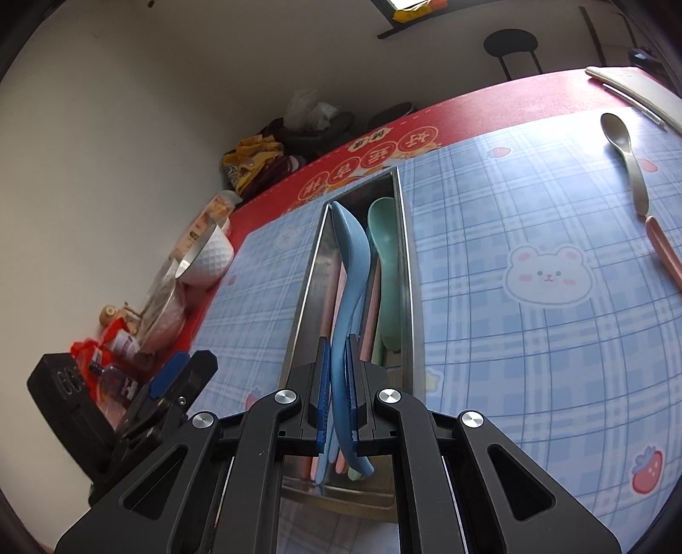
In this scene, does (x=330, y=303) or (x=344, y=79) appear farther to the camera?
(x=344, y=79)

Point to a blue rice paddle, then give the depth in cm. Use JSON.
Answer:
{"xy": [350, 247], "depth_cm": 11.3}

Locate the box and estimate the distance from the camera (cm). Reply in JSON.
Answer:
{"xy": [405, 256], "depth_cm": 17.0}

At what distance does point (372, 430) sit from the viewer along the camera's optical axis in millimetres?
67

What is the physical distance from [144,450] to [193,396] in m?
0.051

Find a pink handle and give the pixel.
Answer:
(663, 249)

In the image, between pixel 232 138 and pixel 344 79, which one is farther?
pixel 232 138

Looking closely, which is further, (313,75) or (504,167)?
(313,75)

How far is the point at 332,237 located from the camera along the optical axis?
0.277 metres

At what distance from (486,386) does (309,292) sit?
15.1 cm

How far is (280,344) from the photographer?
0.262m

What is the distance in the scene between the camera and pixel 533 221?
0.160 metres

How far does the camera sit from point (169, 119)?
78.1cm

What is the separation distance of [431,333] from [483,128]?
0.292 meters

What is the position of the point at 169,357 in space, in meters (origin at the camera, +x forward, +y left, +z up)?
(0.461, 0.355, -0.158)

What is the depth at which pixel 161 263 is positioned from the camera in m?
0.745

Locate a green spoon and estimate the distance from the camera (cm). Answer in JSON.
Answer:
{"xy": [384, 256], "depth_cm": 21.4}

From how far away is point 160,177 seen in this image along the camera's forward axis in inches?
29.91

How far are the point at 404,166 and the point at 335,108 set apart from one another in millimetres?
787

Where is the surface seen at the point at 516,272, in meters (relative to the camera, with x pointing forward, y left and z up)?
(0.151, -0.124, 0.007)

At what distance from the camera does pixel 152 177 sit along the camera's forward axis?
0.735m
